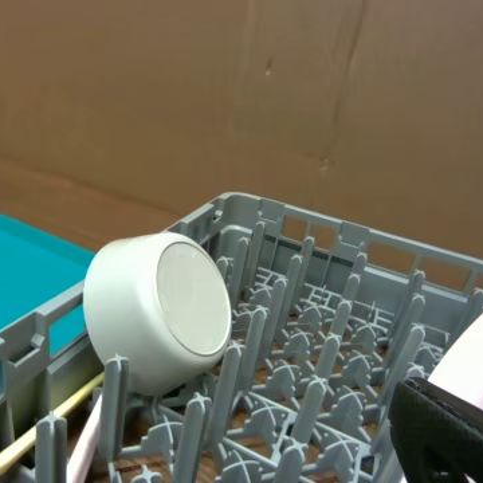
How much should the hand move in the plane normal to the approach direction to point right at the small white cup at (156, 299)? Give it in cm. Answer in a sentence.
The sideways and vertical offset from the gripper's axis to the small white cup at (156, 299) is 2.0 centimetres to the left and 7.5 centimetres down.

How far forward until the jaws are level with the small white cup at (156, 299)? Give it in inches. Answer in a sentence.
The along-axis distance from the fingertips to the small white cup at (156, 299) works out to 6.2 inches.

